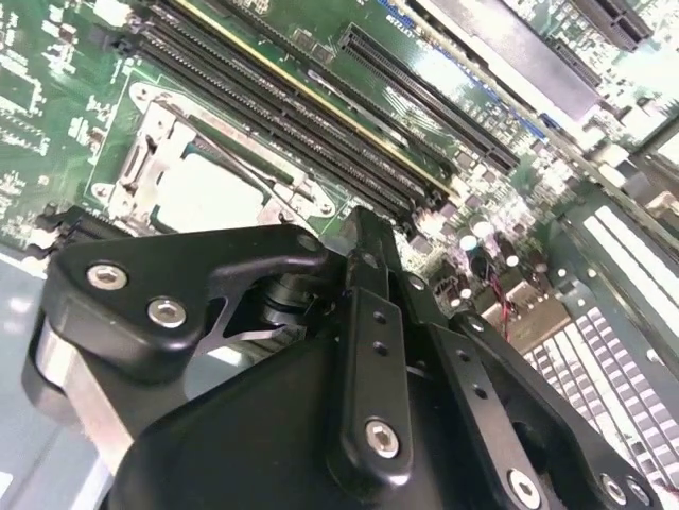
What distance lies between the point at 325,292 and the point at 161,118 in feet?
0.386

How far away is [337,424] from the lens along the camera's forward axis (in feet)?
0.209

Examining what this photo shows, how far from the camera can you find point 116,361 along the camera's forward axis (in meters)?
0.068

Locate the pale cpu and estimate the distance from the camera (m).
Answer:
[207, 196], 0.196 m

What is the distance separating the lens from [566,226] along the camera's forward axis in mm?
202

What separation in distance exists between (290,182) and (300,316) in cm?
9.9

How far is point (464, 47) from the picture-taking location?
0.101m

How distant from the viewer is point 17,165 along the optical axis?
0.652 feet

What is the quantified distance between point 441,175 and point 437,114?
2.9 centimetres

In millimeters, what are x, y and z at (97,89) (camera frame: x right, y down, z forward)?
(-103, -70, 178)

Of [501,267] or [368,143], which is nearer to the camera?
[368,143]

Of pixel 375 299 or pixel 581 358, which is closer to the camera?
pixel 375 299

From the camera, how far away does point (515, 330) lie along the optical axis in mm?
222

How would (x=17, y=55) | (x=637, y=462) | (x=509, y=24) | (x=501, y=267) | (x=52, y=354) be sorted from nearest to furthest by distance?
(x=52, y=354) → (x=509, y=24) → (x=637, y=462) → (x=17, y=55) → (x=501, y=267)

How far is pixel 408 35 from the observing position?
16.2 centimetres

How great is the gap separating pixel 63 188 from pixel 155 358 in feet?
0.597

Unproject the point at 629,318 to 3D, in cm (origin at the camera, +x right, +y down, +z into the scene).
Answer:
(11.9, 2.7, 17.0)

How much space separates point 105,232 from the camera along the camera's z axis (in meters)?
0.215
